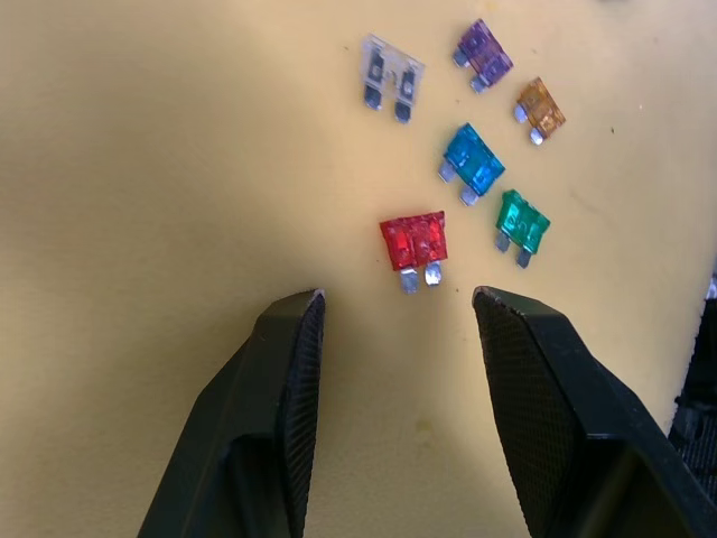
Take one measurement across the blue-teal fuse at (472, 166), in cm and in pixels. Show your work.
True size ~ 1.8 cm
Opposite edges: (449, 143), (491, 185)
Size in the image = sqrt((491 - 449)**2 + (185 - 143)**2) = 59 px
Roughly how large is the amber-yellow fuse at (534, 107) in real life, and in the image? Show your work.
True size ~ 1.8 cm
Opposite edges: (523, 90), (551, 133)
Size in the image = sqrt((551 - 523)**2 + (133 - 90)**2) = 51 px
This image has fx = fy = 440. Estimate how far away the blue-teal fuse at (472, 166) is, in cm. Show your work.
Depth = focal length * true size / size in the image = 440 * 1.8 / 59 = 13.4 cm
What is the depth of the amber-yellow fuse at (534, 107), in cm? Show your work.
Depth = focal length * true size / size in the image = 440 * 1.8 / 51 = 15.5 cm
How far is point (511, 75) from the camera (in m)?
0.15
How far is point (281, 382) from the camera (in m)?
0.06
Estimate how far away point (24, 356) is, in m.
0.07
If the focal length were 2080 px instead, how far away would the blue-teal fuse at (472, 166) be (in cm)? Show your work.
Depth = focal length * true size / size in the image = 2080 * 1.8 / 59 = 63.5 cm
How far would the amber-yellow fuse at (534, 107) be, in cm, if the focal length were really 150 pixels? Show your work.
Depth = focal length * true size / size in the image = 150 * 1.8 / 51 = 5.3 cm
